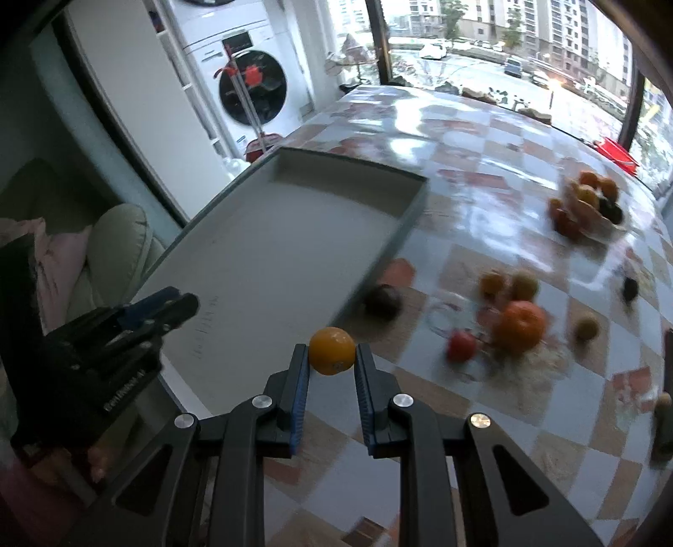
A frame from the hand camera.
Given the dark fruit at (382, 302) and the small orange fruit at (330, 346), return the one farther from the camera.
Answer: dark fruit
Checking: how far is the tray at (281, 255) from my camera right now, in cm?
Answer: 25.3
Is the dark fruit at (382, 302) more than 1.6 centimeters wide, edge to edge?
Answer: yes
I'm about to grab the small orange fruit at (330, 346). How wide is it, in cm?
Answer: 2.1
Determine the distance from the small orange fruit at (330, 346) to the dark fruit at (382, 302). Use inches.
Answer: 3.4
